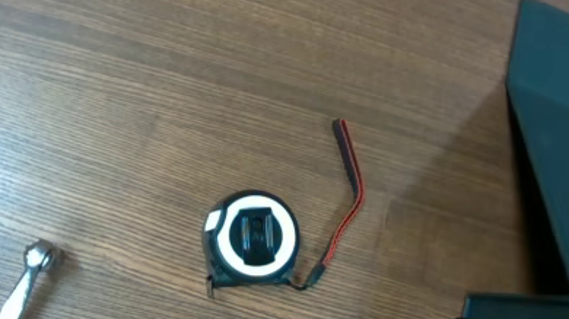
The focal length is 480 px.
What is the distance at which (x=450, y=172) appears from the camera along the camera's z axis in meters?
0.348

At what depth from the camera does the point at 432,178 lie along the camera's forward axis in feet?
1.127

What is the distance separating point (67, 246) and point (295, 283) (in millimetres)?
140

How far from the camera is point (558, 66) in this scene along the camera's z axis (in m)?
0.398

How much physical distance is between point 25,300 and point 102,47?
0.162m

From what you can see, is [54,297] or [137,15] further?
[137,15]

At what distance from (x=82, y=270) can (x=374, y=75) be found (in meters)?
0.236

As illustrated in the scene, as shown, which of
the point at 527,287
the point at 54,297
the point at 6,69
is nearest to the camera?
the point at 54,297

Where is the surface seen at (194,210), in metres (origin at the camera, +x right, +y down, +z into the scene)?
(-0.056, 0.032, 0.289)

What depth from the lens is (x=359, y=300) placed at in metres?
0.307

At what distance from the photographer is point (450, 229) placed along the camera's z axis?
0.338m

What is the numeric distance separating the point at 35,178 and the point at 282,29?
19.2 cm

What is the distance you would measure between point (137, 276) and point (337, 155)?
15.2 cm

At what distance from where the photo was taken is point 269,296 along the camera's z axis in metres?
0.291

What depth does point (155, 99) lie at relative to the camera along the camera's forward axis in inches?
11.74

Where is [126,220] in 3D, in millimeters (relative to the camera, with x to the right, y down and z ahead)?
(-96, 37, 275)

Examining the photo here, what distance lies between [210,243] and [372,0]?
0.726 ft

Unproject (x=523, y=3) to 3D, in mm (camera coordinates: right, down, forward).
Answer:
(185, -122, 403)

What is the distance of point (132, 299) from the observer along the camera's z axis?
26.6 cm

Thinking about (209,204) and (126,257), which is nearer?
(126,257)

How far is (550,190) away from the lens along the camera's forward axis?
309 millimetres

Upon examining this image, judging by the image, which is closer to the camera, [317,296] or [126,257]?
[126,257]

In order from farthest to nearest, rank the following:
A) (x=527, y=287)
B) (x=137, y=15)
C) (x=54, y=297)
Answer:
(x=527, y=287) → (x=137, y=15) → (x=54, y=297)
